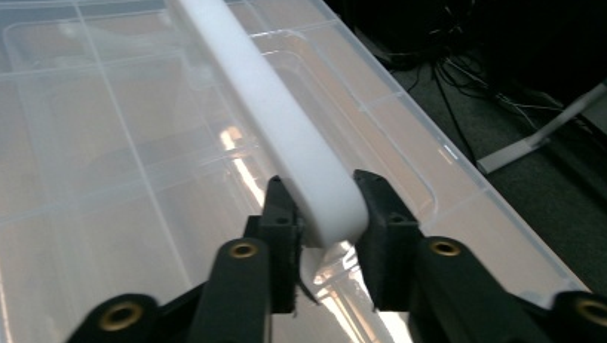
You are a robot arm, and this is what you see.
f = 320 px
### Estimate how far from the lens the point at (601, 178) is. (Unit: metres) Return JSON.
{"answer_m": 1.48}

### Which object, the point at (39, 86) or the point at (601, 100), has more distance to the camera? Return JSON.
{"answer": "point at (601, 100)"}

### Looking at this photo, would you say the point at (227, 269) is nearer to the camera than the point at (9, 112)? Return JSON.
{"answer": true}

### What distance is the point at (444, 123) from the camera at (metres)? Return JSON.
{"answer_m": 1.46}

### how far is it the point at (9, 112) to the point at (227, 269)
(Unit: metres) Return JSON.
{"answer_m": 0.34}

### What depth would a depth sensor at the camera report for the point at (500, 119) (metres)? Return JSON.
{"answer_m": 1.57}

